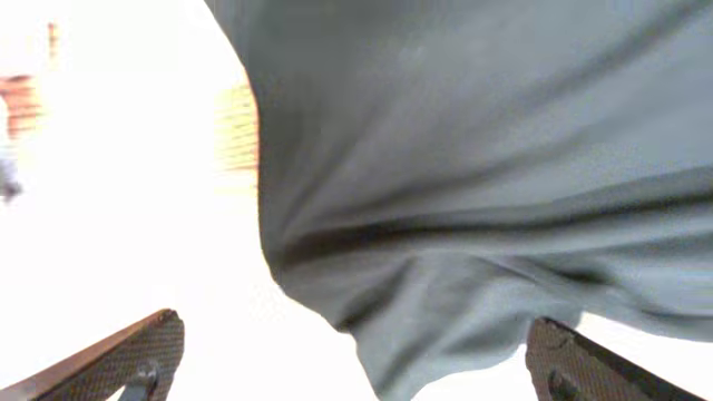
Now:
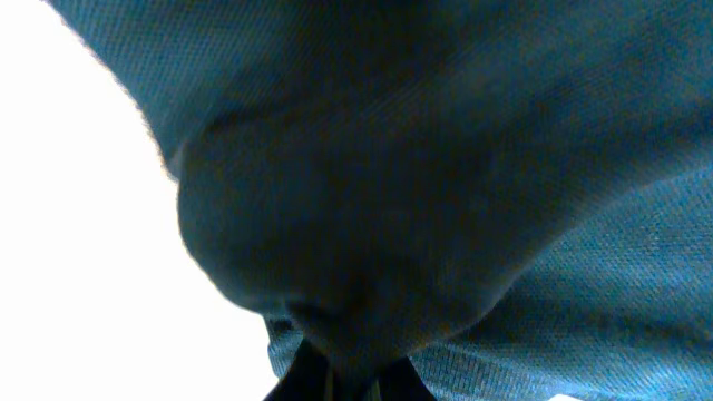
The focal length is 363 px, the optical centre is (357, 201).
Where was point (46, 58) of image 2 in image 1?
[289, 312]
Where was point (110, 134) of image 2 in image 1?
[310, 326]
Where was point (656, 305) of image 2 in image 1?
[504, 318]
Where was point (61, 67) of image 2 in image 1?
[293, 313]
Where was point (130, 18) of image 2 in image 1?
[313, 297]
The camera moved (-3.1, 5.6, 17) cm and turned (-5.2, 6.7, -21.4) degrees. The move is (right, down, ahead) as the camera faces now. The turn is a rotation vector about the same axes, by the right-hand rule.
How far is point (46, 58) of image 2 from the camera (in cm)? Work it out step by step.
Same point in image 1: (289, 312)
Lens distortion: small
Without the rotation = (289, 312) rotated by (5.2, -6.7, 21.4) degrees = (216, 240)
Shift in y = 240 − 58 = 182 px
Pixels from centre = 240 − 201 = 39 px
Depth = (focal length × move down − pixels from centre × move ahead) ÷ shift = (363 × 5.6 − 39 × 17) ÷ 182 = (2032.8 − 663) ÷ 182 = 1369.8 ÷ 182 = 7.5 cm
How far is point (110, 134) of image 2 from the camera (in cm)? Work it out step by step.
Same point in image 1: (310, 326)
Lens distortion: small
Without the rotation = (310, 326) rotated by (5.2, -6.7, 21.4) degrees = (232, 260)
Shift in y = 260 − 134 = 126 px
Pixels from centre = 260 − 201 = 59 px
Depth = (focal length × move down − pixels from centre × move ahead) ÷ shift = (363 × 5.6 − 59 × 17) ÷ 126 = (2032.8 − 1003) ÷ 126 = 1029.8 ÷ 126 = 8.2 cm
